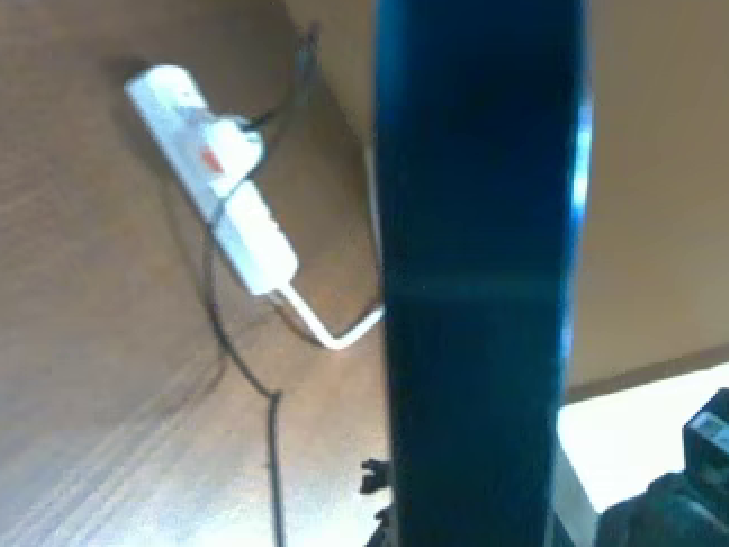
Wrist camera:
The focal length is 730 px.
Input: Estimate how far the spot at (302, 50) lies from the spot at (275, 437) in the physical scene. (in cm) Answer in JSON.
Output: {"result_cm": 54.8}
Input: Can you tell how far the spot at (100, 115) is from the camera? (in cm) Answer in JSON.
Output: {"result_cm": 58.8}
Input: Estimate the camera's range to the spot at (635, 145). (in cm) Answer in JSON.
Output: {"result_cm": 88.0}
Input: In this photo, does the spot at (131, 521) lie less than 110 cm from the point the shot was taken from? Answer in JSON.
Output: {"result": true}
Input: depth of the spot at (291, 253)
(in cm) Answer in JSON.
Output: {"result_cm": 70.0}
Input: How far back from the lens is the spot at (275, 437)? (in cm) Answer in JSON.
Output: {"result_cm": 61.8}
